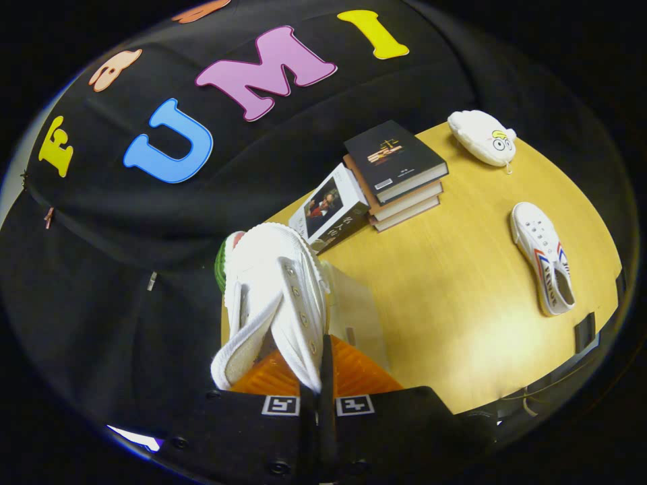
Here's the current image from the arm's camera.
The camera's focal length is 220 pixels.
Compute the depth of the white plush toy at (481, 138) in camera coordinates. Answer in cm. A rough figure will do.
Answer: 36 centimetres
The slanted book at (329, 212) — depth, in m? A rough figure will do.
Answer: 0.51 metres
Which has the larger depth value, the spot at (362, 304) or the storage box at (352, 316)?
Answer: The spot at (362, 304)
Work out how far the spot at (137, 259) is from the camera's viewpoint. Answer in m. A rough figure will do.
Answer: 0.81 metres
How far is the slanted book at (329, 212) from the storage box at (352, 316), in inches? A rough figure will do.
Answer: 11 inches
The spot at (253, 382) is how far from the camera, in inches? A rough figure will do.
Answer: 3 inches
